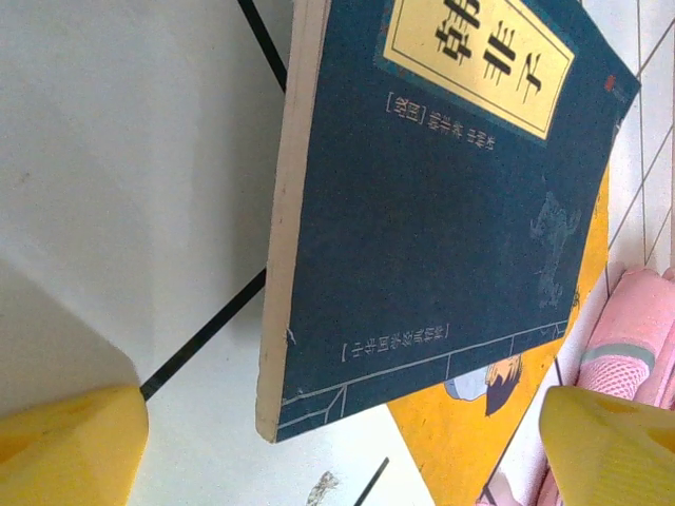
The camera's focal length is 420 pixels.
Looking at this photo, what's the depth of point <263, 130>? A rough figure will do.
roughly 106 millimetres
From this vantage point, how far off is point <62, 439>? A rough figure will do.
roughly 68 millimetres
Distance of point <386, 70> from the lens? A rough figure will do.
roughly 92 millimetres
